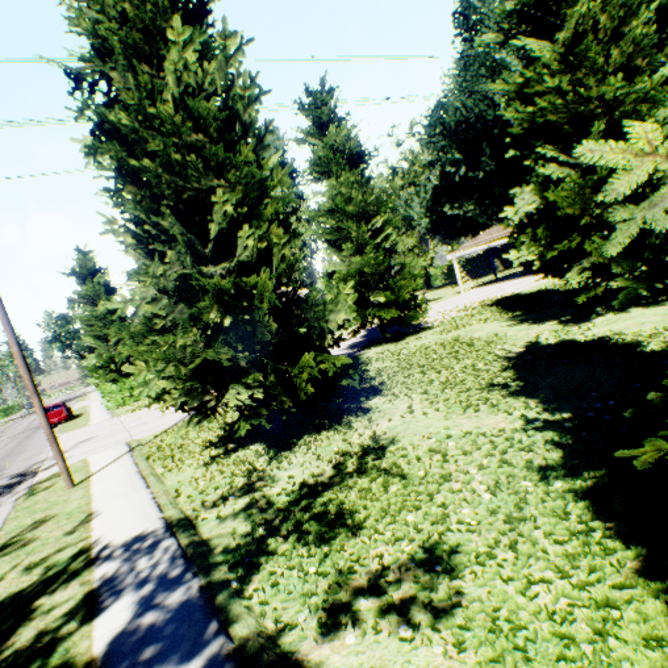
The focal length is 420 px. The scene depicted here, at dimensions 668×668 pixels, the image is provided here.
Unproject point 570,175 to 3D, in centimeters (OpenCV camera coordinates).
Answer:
(606, -405, 1182)

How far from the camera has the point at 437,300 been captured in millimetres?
40553

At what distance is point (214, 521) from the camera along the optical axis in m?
6.30

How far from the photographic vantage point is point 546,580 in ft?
11.4

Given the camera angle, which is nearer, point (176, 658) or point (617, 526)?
point (176, 658)

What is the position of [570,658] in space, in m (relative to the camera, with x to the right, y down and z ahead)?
(1.55, 2.15, 2.76)

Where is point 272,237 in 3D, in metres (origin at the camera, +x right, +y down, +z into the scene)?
(-1.22, -1.85, 8.28)

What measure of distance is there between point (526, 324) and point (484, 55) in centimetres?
3850

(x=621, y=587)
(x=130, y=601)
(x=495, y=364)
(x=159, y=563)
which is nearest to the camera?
(x=621, y=587)

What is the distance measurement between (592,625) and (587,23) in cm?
1416

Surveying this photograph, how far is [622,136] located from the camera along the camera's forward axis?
11958 millimetres

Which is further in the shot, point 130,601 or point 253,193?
point 253,193

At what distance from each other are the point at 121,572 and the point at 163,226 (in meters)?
6.10

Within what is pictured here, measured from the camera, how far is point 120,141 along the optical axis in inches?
305

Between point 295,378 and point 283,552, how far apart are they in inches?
147

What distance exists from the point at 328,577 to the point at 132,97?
786 cm

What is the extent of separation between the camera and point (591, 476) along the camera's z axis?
16.0 ft

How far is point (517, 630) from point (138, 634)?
140 inches

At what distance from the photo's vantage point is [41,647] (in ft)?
13.4

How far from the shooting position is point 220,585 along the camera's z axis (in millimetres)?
4394

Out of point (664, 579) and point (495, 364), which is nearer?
point (664, 579)

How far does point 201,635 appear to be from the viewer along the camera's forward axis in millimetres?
3691

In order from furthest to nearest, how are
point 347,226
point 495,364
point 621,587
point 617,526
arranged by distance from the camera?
point 347,226 → point 495,364 → point 617,526 → point 621,587
